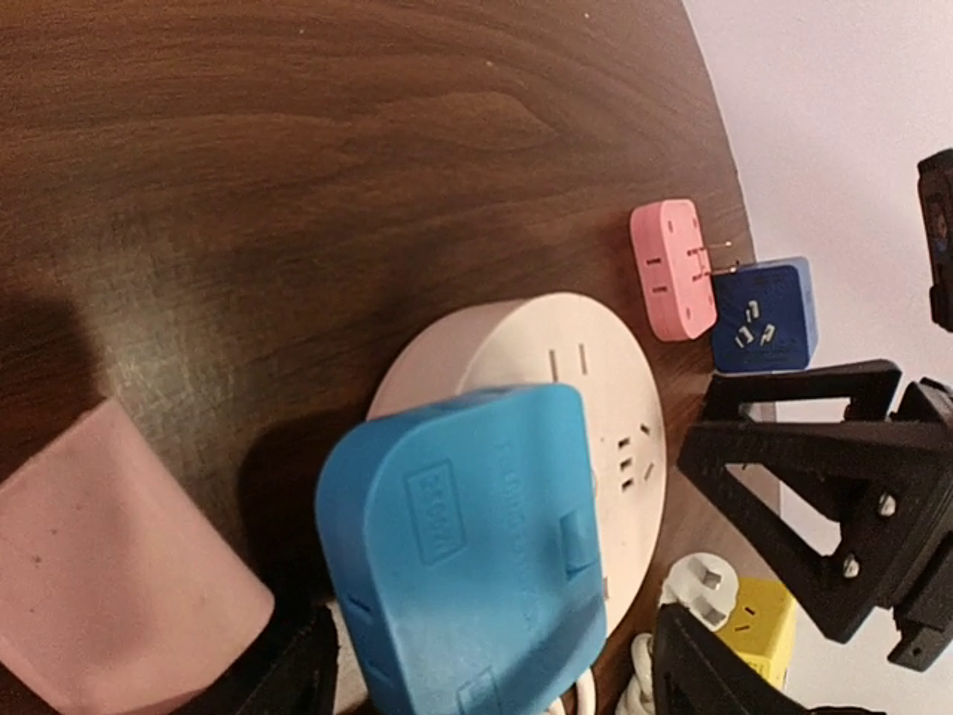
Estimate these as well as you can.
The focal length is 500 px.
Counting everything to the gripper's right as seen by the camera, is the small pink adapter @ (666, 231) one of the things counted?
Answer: yes
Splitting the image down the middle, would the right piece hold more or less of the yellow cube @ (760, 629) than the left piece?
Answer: more
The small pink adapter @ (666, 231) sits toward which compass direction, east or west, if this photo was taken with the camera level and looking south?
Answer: west
